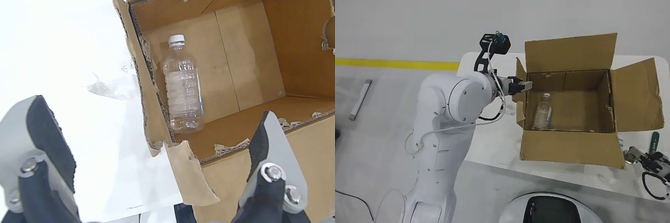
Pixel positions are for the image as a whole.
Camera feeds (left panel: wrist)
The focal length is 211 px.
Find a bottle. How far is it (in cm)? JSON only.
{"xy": [184, 85], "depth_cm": 38.8}
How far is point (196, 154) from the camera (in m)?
0.32
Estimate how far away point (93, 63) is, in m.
0.42
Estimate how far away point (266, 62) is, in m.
0.45
